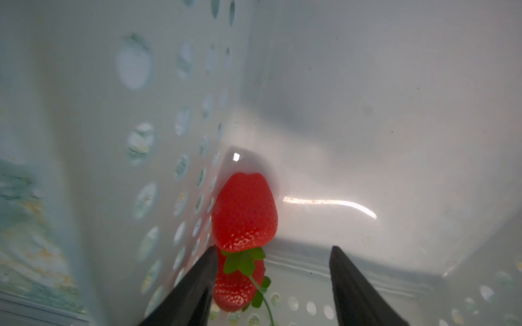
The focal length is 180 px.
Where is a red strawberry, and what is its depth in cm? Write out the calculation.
Pixel: (245, 213)
Endpoints: (212, 217), (275, 204)
Apparent size = sqrt((275 - 212)^2 + (217 - 204)^2) = 64 px
Actual size: about 3.9 cm
Distance from the camera = focal length * actual size / apparent size = 180 * 3.9 / 64 = 11.0 cm
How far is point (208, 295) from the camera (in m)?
0.09
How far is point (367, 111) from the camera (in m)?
0.10
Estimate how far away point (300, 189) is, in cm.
12.6
